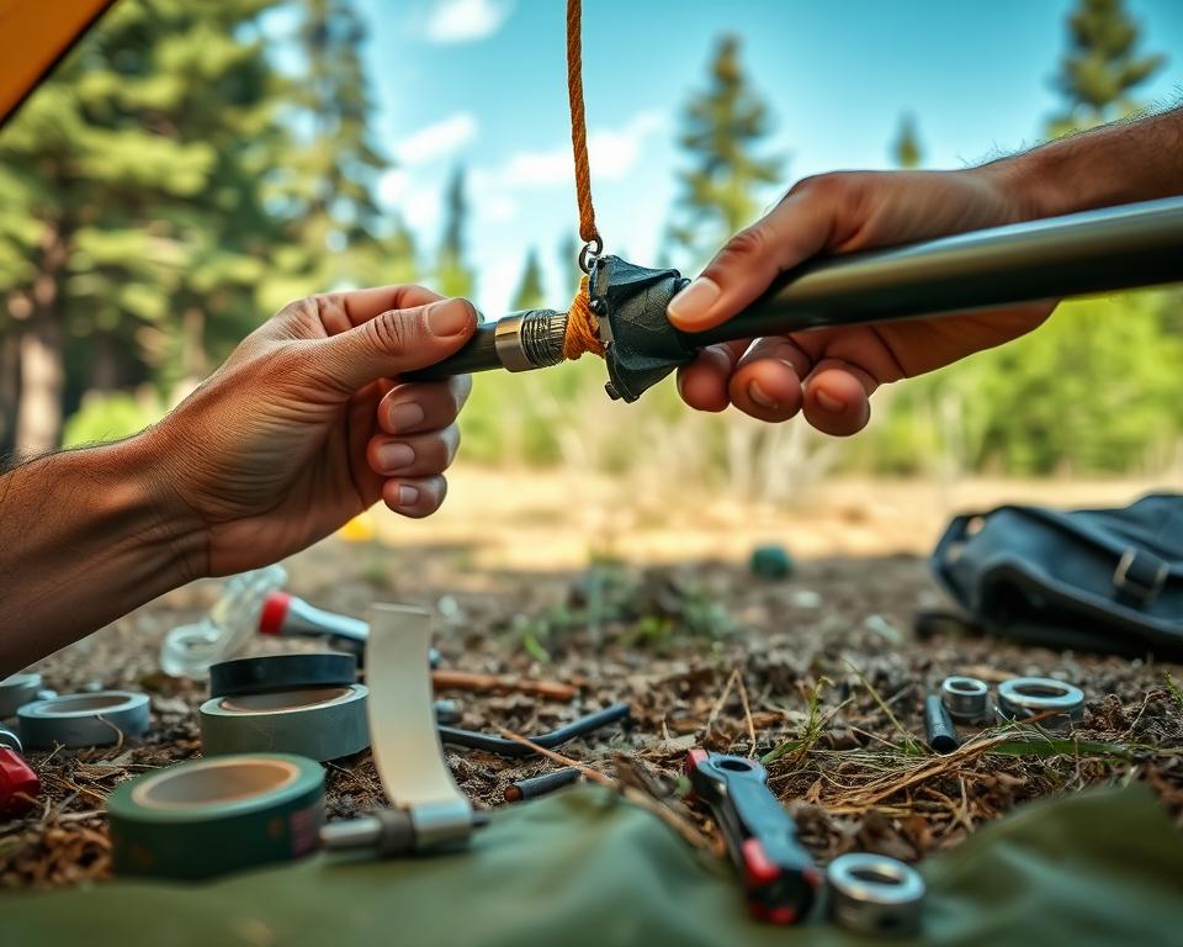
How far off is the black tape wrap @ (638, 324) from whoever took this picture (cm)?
61.2 centimetres.
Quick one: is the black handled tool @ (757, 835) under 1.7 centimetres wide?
No.
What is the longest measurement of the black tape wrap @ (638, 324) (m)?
0.064 metres.
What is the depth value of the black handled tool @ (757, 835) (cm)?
47.2 centimetres.
